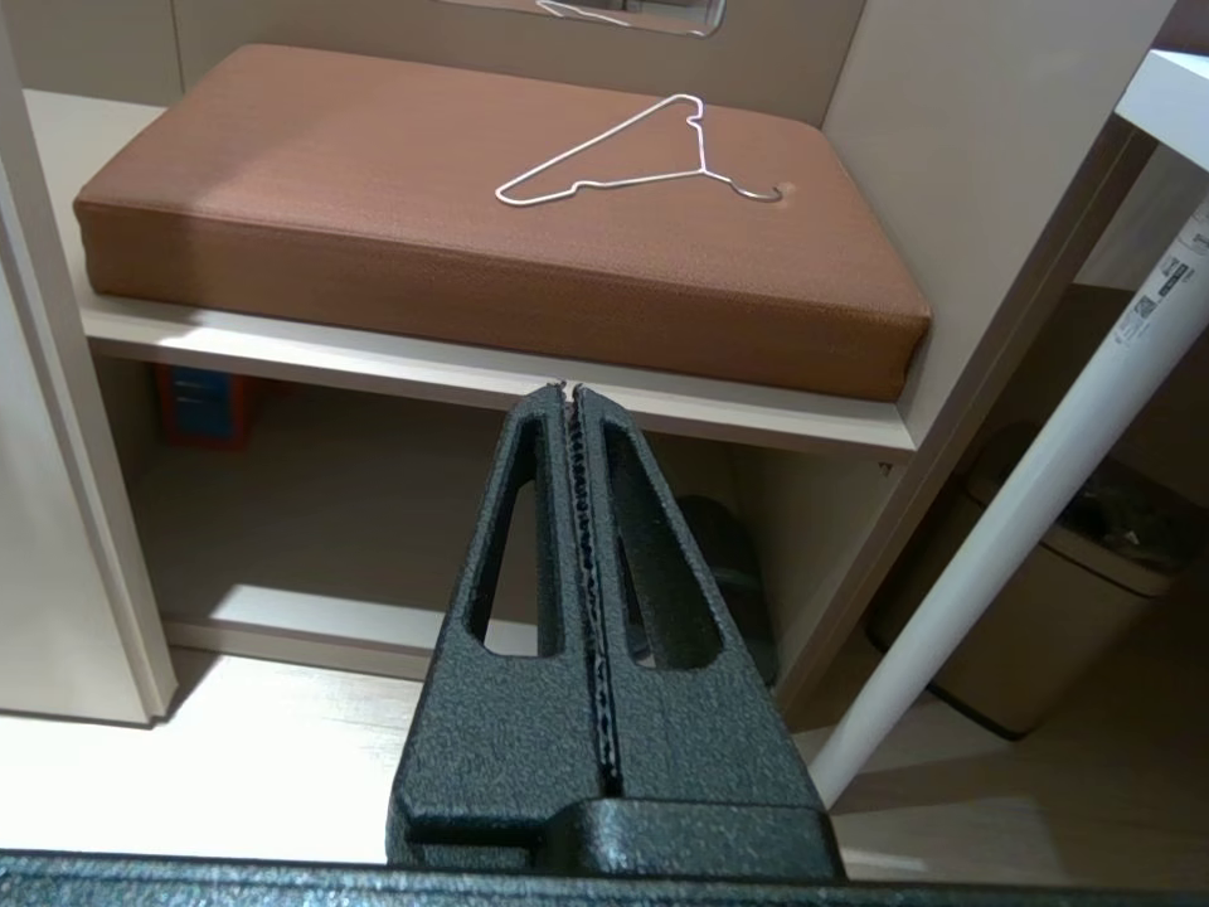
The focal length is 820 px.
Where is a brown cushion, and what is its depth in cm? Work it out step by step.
Location: (385, 189)
Edges: (113, 158), (906, 268)
Size in pixels = sqrt((906 - 113)^2 + (268 - 158)^2) = 801 px
Real size ≈ 66.1 cm
Depth = focal length * real size / size in pixels = 820 * 66.1 / 801 = 67.7 cm
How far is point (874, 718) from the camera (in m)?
0.716
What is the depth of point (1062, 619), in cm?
82.1
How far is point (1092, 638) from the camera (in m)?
0.807
